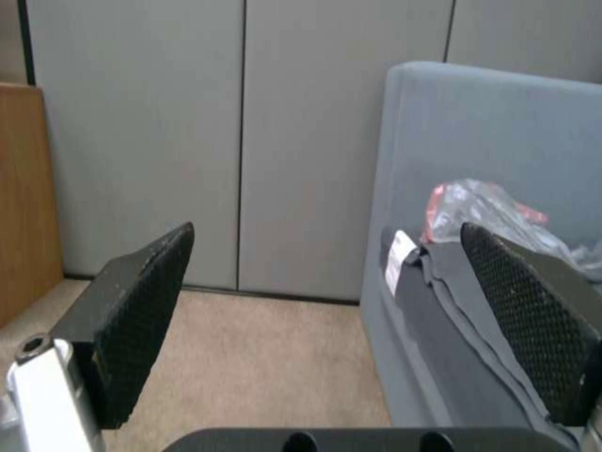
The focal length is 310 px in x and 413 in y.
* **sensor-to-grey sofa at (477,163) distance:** 30.0 inches
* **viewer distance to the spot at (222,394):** 27.0 inches
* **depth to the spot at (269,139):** 35.6 inches
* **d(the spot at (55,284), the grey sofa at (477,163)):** 48.5 inches
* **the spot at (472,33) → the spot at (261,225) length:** 29.0 inches
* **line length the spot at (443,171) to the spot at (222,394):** 26.2 inches
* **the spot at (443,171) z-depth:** 30.2 inches
